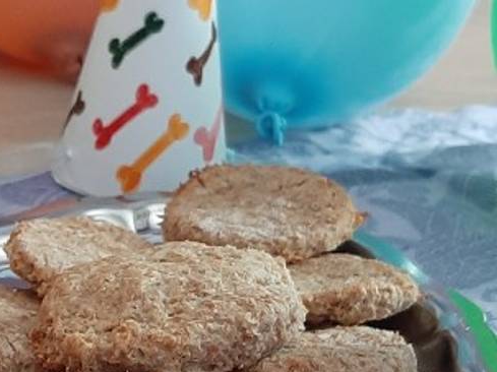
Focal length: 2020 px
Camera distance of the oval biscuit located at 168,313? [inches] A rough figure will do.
18
